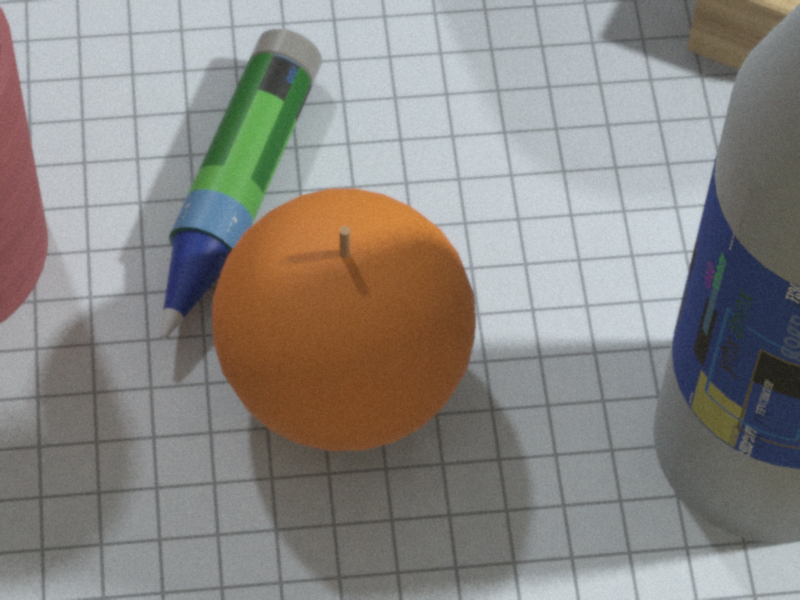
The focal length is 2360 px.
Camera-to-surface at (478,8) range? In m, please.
0.679 metres.
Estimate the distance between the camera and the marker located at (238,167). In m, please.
0.625 metres.
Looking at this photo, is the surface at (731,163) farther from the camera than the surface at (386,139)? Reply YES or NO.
NO.
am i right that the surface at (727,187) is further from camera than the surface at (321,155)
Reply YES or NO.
NO.
